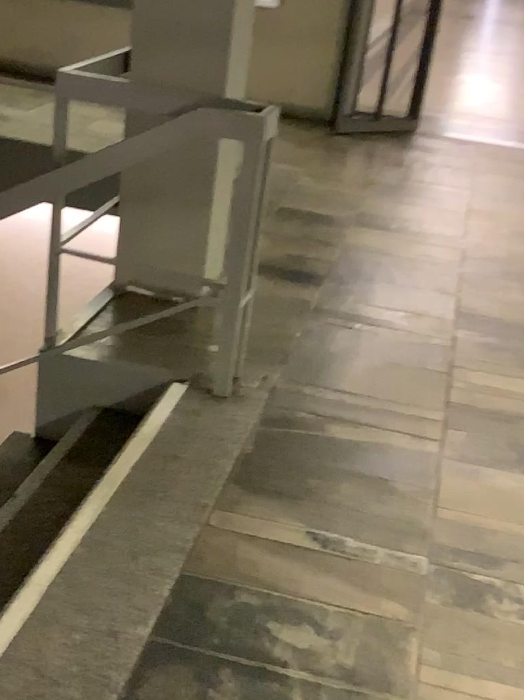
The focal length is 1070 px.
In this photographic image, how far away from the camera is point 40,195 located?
3.50 meters

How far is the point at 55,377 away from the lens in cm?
376

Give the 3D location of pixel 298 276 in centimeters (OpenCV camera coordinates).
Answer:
(16, -32, 481)

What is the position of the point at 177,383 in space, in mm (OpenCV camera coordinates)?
(-284, 109, 3554)

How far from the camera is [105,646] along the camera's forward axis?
2.24 meters

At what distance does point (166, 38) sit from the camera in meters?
3.97

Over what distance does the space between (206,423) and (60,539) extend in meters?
0.79

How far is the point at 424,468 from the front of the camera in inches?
126

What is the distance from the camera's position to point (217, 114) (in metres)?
3.37

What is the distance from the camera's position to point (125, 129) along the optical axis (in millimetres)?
3453

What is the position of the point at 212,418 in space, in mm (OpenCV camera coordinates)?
(-157, 214, 3348)

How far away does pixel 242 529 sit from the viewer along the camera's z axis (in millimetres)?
2751

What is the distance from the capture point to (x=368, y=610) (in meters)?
2.50
